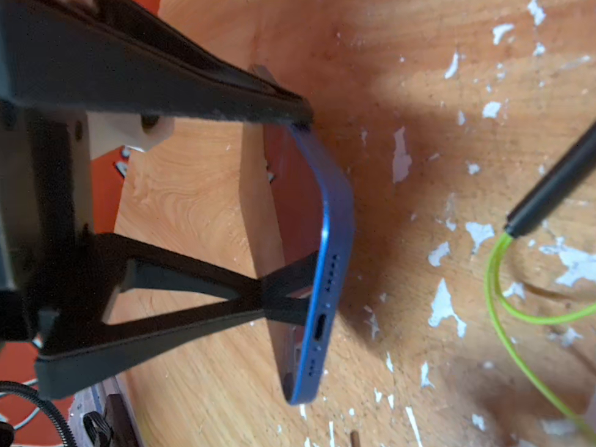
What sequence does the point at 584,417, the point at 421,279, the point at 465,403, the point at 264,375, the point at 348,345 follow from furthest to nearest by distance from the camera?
the point at 264,375 → the point at 348,345 → the point at 421,279 → the point at 465,403 → the point at 584,417

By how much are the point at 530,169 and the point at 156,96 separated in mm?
98

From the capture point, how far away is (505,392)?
9.8 centimetres

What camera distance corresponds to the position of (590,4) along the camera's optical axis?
0.317 ft

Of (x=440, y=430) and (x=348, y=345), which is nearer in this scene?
(x=440, y=430)

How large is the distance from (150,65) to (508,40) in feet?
0.32

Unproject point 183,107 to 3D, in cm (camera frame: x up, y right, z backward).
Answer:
(2.7, -2.8, -11.3)

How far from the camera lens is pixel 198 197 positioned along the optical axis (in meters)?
0.33

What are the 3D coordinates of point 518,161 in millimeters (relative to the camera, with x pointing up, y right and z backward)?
(16, 62, -106)

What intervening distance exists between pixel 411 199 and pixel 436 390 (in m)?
0.06

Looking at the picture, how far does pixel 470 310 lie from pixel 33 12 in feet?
0.40

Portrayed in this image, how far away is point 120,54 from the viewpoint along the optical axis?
0.341 feet

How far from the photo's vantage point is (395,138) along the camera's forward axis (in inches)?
5.95

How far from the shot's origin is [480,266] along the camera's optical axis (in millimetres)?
111

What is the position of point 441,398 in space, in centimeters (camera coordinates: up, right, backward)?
(-4.9, 4.3, -11.5)

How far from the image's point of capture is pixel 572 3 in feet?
0.33

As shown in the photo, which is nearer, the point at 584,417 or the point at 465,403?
the point at 584,417

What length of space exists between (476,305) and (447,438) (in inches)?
1.46

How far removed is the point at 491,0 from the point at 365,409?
13.3cm

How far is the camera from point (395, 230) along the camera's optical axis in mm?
144

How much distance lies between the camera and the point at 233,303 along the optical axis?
16.2cm

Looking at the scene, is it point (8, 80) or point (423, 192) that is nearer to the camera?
point (8, 80)

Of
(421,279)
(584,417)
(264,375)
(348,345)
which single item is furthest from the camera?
(264,375)
